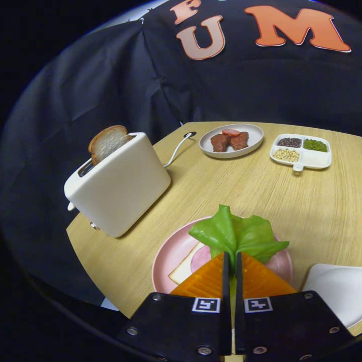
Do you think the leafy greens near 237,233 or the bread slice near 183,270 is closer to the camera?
the leafy greens
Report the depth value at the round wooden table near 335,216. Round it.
0.18 metres
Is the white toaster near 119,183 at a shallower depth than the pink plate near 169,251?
no
